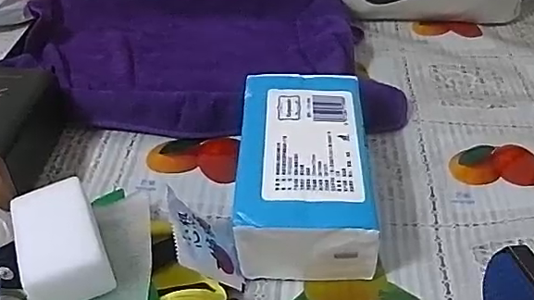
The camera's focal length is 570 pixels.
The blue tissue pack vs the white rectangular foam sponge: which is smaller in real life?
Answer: the white rectangular foam sponge
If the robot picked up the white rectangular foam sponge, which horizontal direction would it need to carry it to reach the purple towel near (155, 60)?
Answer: right
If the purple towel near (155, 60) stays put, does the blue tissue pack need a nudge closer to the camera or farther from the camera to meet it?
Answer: farther
